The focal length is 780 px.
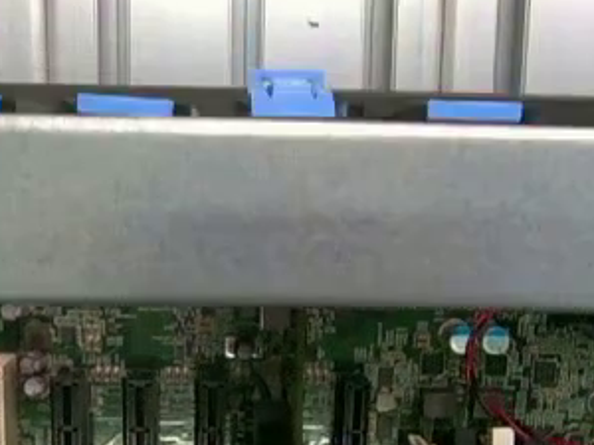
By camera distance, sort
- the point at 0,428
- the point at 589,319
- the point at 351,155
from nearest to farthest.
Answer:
the point at 351,155 → the point at 0,428 → the point at 589,319

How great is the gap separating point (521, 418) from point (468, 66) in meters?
0.107

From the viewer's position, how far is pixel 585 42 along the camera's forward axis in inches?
9.64

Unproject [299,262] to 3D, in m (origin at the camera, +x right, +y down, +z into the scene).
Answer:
(0.000, 0.004, 0.071)

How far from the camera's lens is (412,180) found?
2.80 inches

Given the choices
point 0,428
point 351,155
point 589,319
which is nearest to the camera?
point 351,155

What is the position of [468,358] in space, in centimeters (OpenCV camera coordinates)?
(5.0, 4.0, 22.9)

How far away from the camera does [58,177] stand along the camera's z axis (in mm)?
68

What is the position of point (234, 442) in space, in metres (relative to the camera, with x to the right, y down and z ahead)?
(-0.018, 0.065, 0.225)

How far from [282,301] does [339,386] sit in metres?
0.160

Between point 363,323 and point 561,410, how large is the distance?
6.5cm

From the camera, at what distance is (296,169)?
70 mm

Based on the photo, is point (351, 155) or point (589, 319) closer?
point (351, 155)

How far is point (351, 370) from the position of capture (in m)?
0.227

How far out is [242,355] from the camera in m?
0.223

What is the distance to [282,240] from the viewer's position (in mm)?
70

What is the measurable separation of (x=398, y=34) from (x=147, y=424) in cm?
13.8

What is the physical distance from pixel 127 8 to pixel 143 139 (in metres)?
0.177

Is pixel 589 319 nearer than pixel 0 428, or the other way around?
pixel 0 428

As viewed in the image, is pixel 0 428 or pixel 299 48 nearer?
pixel 0 428

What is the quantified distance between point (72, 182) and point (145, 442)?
0.170 meters

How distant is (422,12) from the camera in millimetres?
241

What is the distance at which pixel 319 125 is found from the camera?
71mm
